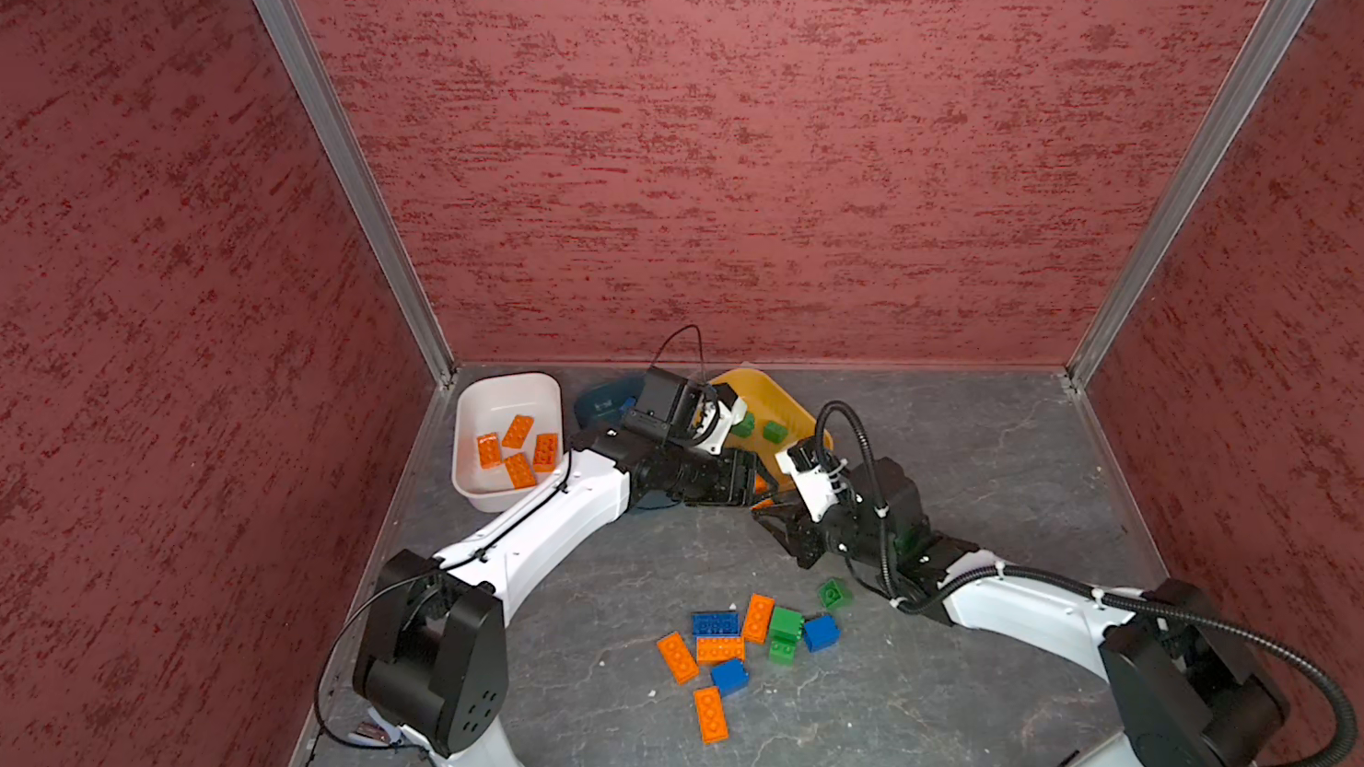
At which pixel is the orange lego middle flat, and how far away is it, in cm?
(710, 649), 88.5 cm
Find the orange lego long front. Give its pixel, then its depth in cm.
(709, 711), 84.7 cm
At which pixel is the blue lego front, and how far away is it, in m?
(732, 676), 0.878 m
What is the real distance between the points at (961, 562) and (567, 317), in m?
0.819
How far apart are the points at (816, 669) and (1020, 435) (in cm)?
55.4
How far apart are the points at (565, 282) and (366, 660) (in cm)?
77.1
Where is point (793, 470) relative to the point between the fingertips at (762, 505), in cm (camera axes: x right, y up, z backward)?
3.2, 5.1, 9.5
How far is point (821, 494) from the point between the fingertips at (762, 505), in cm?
11.4
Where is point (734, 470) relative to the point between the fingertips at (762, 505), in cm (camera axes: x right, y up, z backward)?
-3.6, 5.3, 10.6
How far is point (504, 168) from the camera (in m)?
0.966
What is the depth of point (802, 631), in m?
0.894
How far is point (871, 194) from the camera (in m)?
0.983
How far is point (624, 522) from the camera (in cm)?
103.3
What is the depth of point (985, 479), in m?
1.088
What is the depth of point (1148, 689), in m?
0.457
